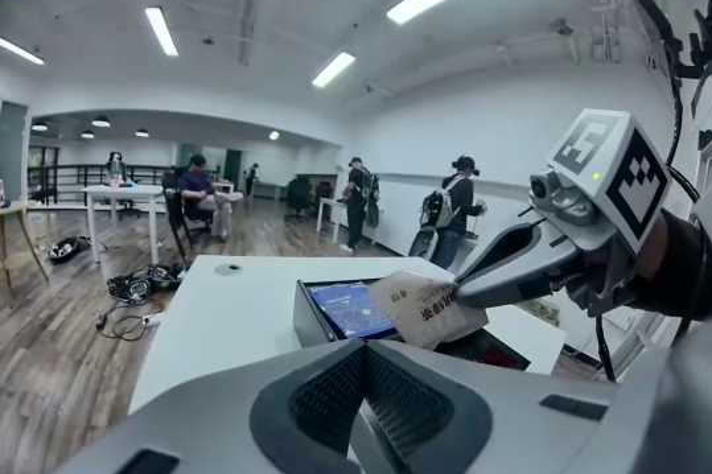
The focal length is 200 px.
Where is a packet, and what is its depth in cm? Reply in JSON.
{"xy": [424, 310], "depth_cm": 15.3}
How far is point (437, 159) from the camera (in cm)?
268.2
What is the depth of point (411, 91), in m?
2.949
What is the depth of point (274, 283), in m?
0.409
